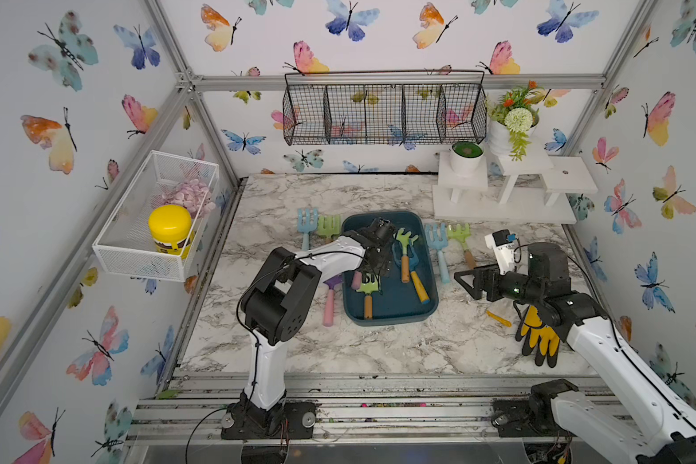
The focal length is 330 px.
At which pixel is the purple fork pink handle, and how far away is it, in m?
(329, 307), 0.913 m
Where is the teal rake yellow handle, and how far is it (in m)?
(423, 294), 0.927 m
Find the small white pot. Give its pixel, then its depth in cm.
(465, 157), 96.5 cm
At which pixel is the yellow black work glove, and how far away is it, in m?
(533, 335), 0.861 m
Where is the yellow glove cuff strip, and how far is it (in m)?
(506, 322), 0.885 m
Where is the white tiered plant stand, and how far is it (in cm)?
(531, 189), 122.4 cm
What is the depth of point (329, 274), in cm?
62.4
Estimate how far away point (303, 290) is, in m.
0.517
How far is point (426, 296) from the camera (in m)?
0.921
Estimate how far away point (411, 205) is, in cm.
116.6
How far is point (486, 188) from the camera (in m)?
0.998
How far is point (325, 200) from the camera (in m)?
1.184
